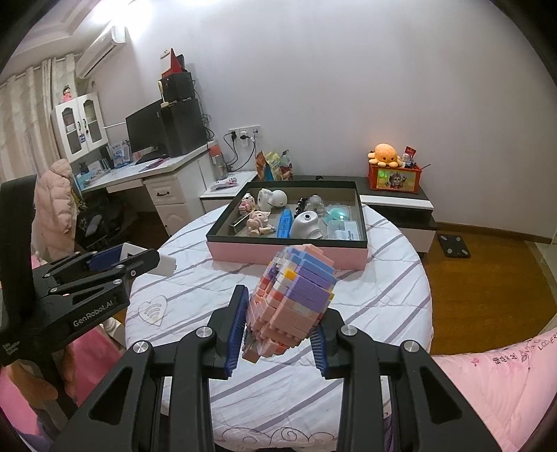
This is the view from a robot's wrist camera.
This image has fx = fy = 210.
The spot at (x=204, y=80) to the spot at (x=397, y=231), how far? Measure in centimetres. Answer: In the real scene, the spot at (x=204, y=80) and the spot at (x=397, y=231) are separated by 157.8 cm, point to point.
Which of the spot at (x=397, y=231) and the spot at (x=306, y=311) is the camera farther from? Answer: Comparing the spot at (x=306, y=311) and the spot at (x=397, y=231), the more distant object is the spot at (x=397, y=231).
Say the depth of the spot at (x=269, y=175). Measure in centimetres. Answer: The camera is separated from the spot at (x=269, y=175) by 129.1 cm.
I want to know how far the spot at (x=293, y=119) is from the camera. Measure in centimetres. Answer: The estimated depth of the spot at (x=293, y=119) from the camera is 126.0 cm.
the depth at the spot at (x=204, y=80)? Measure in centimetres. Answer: The estimated depth of the spot at (x=204, y=80) from the camera is 118.3 cm.
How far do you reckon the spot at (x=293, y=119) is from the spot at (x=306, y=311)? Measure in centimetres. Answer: The actual distance between the spot at (x=293, y=119) and the spot at (x=306, y=311) is close to 143.7 cm.
